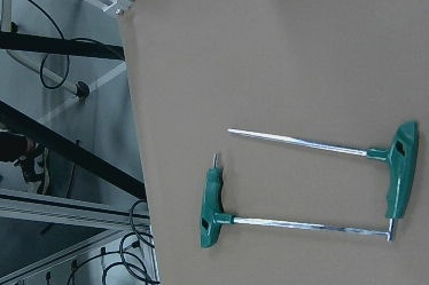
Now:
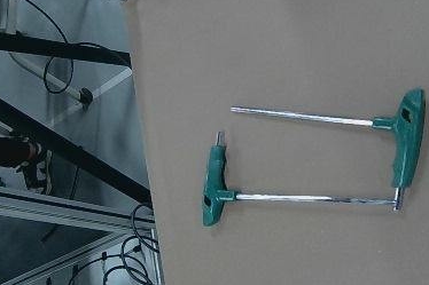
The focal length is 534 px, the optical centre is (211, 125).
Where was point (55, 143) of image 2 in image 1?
[53, 142]
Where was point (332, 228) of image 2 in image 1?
[327, 255]
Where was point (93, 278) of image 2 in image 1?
[92, 274]
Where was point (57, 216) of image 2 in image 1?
[56, 216]
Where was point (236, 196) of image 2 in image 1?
[233, 219]
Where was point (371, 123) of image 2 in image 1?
[365, 153]
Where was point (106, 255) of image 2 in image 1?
[104, 251]
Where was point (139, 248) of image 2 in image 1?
[137, 244]
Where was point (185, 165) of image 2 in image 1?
[182, 185]
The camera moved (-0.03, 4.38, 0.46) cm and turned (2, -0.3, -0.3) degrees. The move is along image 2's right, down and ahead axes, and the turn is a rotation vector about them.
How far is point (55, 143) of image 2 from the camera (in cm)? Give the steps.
In image 1: (53, 142)
Lens distortion: small
With the camera's turn undone = (53, 142) rotated by (-2, 0.3, 0.3) degrees = (56, 160)
Disparity in y = 160 - 143 = 17 px
Pixels from centre = 160 - 125 = 35 px
Depth = (focal length * move down - pixels from centre * move ahead) / disparity = (534 * 4.38 - 35 * 0.46) / 17 = (2338.92 - 16.1) / 17 = 2322.82 / 17 = 136.6 cm
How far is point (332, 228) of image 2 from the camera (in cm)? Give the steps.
In image 1: (327, 255)
Lens distortion: small
With the camera's turn undone = (327, 255) rotated by (-2, 0.3, 0.3) degrees = (330, 276)
Disparity in y = 276 - 228 = 48 px
Pixels from centre = 276 - 125 = 151 px
Depth = (focal length * move down - pixels from centre * move ahead) / disparity = (534 * 4.38 - 151 * 0.46) / 48 = (2338.92 - 69.46) / 48 = 2269.46 / 48 = 47.3 cm
